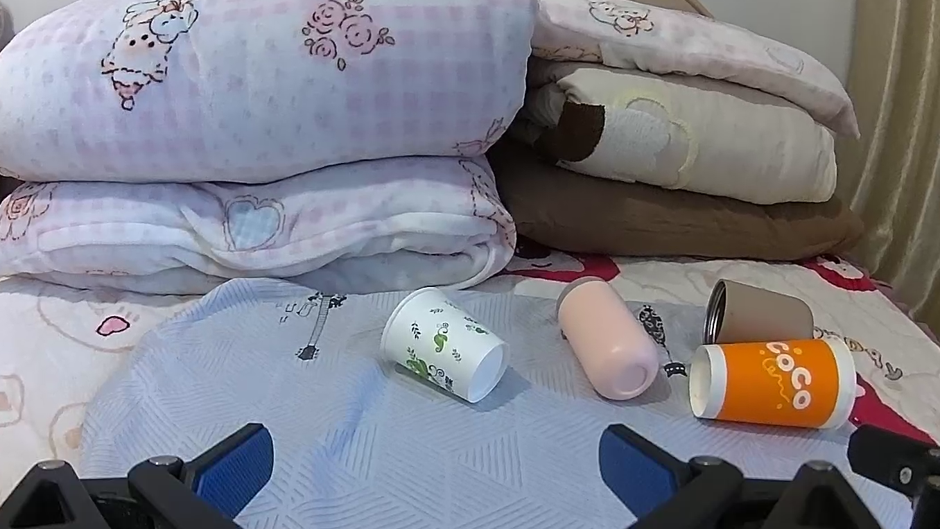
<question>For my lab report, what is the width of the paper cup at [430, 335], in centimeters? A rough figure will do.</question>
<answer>6 cm.</answer>
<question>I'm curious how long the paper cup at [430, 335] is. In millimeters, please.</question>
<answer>94 mm.</answer>
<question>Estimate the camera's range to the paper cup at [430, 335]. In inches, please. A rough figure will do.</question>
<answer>15 in.</answer>
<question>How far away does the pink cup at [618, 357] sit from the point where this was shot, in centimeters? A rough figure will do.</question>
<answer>37 cm.</answer>
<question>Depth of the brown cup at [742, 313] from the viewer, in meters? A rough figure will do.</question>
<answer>0.40 m.</answer>
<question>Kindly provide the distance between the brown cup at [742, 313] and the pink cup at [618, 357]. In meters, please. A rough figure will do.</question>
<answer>0.14 m.</answer>
